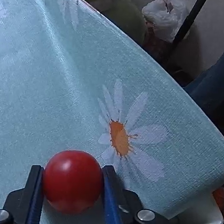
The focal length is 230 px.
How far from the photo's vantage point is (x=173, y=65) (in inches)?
29.07

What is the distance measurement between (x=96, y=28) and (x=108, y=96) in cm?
3.6

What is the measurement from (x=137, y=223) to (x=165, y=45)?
64.5cm

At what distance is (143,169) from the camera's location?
0.325 ft

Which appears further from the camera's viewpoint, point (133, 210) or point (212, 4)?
point (212, 4)

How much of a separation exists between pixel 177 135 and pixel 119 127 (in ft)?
0.104

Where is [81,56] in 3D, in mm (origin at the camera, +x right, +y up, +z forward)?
(-18, 34, 132)

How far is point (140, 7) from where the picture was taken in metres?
0.786

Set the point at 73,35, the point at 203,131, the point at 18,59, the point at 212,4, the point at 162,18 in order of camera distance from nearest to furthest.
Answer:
the point at 203,131, the point at 73,35, the point at 18,59, the point at 212,4, the point at 162,18

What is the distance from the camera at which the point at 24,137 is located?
0.433 ft

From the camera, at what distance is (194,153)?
84 millimetres

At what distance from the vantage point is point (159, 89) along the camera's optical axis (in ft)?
0.304

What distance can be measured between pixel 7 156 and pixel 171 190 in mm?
96

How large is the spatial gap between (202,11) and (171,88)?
1.996 feet

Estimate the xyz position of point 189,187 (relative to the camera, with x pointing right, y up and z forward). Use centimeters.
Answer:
(3.3, -3.0, 8.5)

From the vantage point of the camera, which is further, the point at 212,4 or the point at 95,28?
the point at 212,4

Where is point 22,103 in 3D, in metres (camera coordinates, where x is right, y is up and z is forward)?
(-0.060, 0.006, 0.142)

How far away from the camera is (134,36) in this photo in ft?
1.944

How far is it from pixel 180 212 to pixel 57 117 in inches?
3.69

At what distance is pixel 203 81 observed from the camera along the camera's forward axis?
0.303m

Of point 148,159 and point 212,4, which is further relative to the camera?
point 212,4

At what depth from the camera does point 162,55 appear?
0.602 m

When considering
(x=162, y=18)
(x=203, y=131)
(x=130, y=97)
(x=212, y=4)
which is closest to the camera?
(x=203, y=131)
